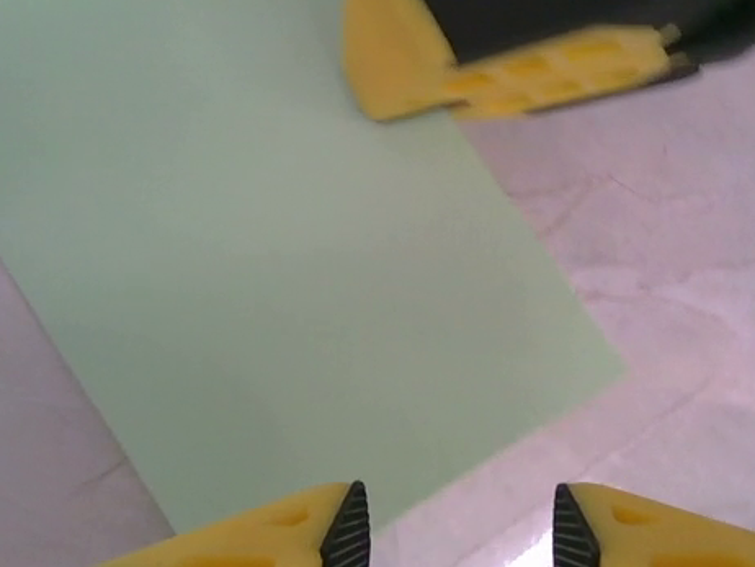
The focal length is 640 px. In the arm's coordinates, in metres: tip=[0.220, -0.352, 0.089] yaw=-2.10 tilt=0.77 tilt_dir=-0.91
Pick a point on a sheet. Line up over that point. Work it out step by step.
Sheet: at (236, 224)
Spot straight below the gripper: (360, 484)
Offset right in the image ≈ -0.033 m
Offset up in the image ≈ 0.063 m
Image right, in the arm's axes = (cos(yaw), sin(yaw)) = (cos(-2.10), sin(-2.10)) = (-0.505, -0.863)
Image up, in the arm's axes = (-sin(yaw), cos(yaw)) = (0.863, -0.505)
Move = offset right × image right + offset up × image up = -0.033 × (-0.505, -0.863) + 0.063 × (0.863, -0.505) = (0.071, -0.003) m
New position = tip + move = (0.220, -0.352) + (0.071, -0.003) = (0.291, -0.355) m
Length of the move = √(0.071² + (-0.003)²) = 0.071 m
Lined up already (within 0.02 m)? 0.071 ≥ 0.02, so no
